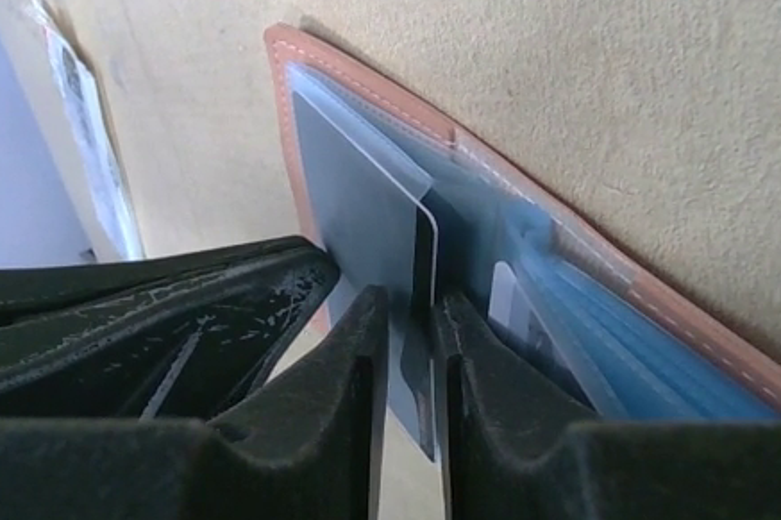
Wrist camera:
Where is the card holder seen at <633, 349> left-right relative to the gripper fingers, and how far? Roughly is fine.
right 0.03 metres
